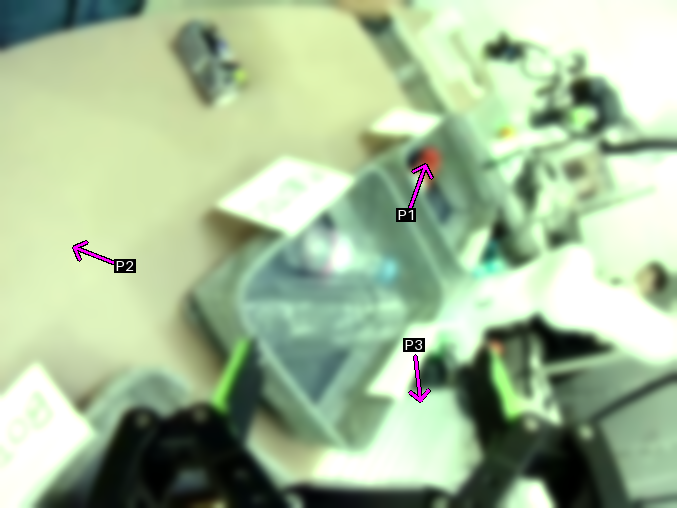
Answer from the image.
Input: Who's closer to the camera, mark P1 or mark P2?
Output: Mark P2
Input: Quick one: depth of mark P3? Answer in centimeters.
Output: 80.8 centimeters
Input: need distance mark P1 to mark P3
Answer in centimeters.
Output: 50.5 centimeters
